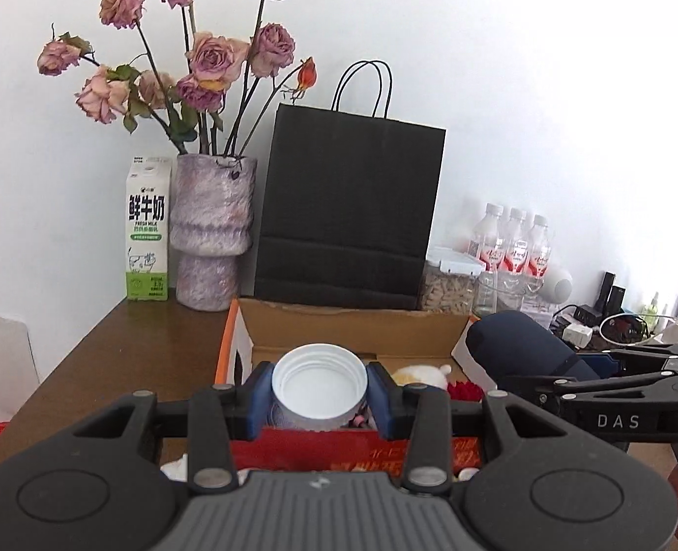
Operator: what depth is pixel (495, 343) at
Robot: about 0.225 meters
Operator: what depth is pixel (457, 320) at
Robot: about 0.508 meters
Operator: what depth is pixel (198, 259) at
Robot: about 0.536 meters
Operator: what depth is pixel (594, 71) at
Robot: about 0.608 meters
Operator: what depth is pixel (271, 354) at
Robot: about 0.462 meters
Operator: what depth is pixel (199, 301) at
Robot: about 0.553 meters
